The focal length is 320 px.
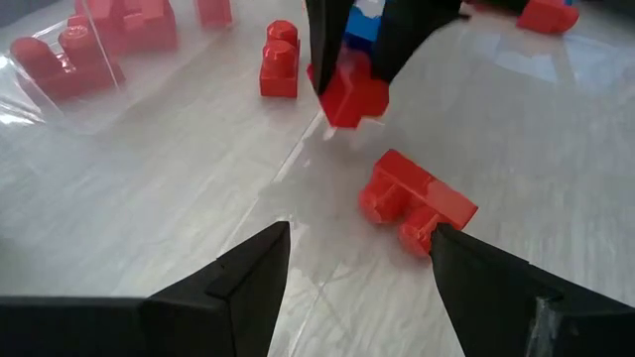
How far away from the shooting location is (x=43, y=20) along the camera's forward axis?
315mm

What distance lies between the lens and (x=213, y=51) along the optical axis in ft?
1.01

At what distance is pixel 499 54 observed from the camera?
34.8 cm

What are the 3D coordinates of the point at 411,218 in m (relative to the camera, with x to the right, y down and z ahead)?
(0.053, 0.021, 0.188)

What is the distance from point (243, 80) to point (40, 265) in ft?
0.64

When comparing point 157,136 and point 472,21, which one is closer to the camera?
point 157,136

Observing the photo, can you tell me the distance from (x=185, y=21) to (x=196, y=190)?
22.1cm

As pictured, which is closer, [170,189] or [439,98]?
[170,189]

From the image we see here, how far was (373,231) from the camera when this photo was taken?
0.21 meters

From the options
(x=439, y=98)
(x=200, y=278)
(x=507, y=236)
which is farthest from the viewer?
(x=439, y=98)

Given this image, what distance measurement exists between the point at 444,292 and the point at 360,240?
0.363 ft

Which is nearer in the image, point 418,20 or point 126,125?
point 418,20

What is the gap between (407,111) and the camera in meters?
0.28

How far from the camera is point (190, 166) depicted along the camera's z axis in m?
0.23

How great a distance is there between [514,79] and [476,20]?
118 mm

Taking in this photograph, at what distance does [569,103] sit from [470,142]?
5.16 inches

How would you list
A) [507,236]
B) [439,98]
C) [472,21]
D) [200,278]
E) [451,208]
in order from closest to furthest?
1. [200,278]
2. [451,208]
3. [507,236]
4. [439,98]
5. [472,21]

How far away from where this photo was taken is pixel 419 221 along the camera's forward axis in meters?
0.18

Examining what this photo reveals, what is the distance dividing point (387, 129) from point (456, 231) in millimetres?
180

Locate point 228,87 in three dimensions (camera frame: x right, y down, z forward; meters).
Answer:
(-0.080, -0.082, 0.279)

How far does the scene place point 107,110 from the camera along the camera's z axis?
251 millimetres

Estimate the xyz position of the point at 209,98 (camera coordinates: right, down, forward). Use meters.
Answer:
(-0.092, -0.070, 0.268)

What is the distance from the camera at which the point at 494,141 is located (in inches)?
10.46
